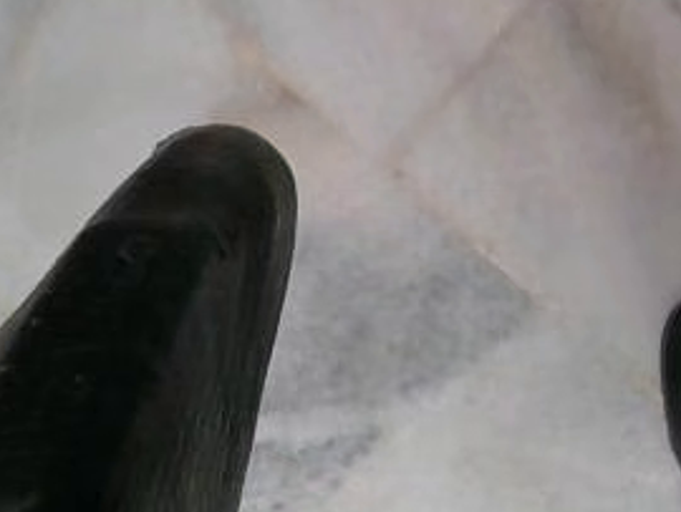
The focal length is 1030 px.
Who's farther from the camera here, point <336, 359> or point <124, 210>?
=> point <336, 359>
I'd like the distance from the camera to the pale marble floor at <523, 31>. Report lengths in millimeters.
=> 642 mm
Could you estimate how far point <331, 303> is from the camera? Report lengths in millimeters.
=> 682 mm
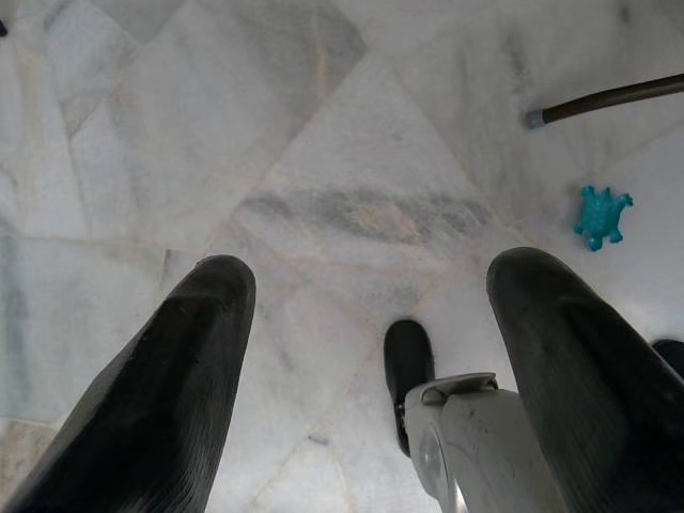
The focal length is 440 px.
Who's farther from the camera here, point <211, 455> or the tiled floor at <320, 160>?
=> the tiled floor at <320, 160>
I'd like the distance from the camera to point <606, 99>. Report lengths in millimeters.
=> 556 mm
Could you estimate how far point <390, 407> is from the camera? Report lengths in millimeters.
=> 635 mm
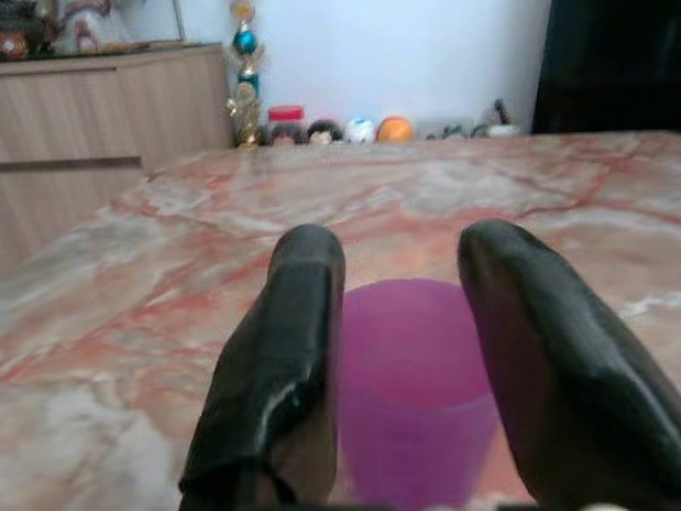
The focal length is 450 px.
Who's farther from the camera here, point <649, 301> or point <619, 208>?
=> point <619, 208>
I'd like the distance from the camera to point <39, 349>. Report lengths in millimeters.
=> 300 mm
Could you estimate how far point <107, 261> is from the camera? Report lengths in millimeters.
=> 416 mm
